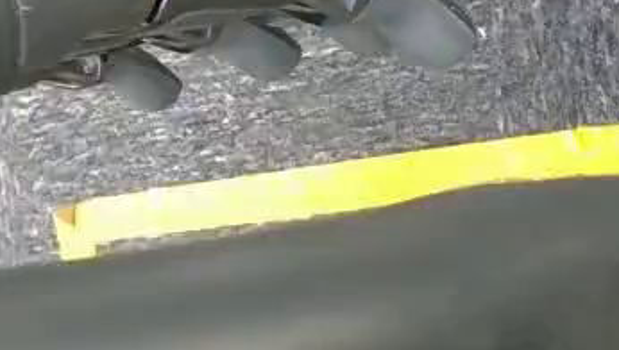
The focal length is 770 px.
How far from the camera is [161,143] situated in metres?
0.703

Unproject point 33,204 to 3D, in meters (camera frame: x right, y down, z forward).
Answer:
(-0.280, 0.030, 0.756)

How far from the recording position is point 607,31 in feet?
1.880

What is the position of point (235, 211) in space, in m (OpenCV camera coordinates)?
(-0.067, 0.033, 0.674)

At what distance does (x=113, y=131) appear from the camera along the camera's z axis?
721mm

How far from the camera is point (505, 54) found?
1.956ft

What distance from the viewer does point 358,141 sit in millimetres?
635

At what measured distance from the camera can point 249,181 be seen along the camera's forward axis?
0.670 meters

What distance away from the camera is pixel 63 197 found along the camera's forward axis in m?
0.742

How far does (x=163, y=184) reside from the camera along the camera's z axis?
27.61 inches

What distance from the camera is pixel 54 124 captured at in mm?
744

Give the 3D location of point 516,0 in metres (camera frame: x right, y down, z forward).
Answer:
(0.152, -0.128, 0.594)
